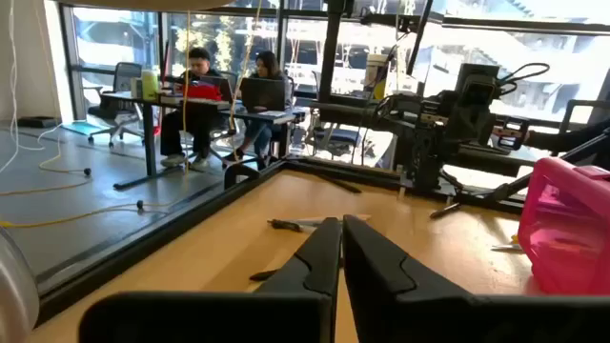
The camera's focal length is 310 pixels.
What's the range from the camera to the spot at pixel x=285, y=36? 3.330 m
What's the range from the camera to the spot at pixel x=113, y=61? 4.057 m
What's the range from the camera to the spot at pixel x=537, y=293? 0.413 m
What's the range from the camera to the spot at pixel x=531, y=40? 2.988 m
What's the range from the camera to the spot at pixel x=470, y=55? 3.185 m
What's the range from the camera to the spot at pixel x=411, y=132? 0.780 m
